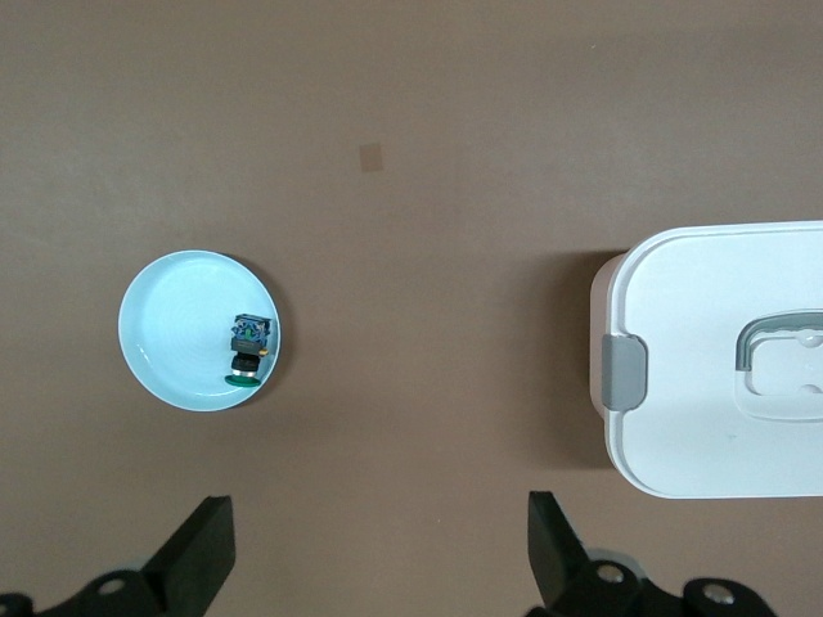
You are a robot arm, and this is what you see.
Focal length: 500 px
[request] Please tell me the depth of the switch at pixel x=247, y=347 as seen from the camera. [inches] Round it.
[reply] I'd say 21 in.
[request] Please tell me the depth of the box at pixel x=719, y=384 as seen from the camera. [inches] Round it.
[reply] I'd say 16 in.
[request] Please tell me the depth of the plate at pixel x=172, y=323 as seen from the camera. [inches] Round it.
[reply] I'd say 23 in.
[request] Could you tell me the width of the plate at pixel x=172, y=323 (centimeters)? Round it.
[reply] That'd be about 18 cm.
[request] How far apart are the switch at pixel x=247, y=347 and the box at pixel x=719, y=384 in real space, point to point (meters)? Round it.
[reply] Straight line: 0.46 m.
